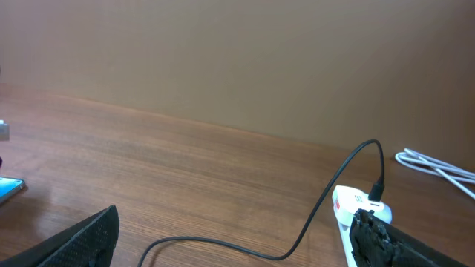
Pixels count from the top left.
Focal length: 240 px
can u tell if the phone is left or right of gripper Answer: Left.
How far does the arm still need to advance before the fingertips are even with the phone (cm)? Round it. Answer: Approx. 20cm.
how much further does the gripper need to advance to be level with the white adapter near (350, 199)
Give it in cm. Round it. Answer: Approx. 19cm.
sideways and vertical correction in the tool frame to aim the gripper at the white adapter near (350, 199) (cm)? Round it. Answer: Right: 16cm and down: 15cm.
